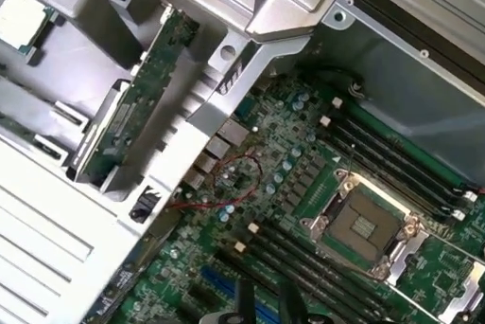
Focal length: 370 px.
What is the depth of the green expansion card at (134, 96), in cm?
30.0
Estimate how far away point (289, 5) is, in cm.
20.5
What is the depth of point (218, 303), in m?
0.343
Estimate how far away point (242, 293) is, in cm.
12.4
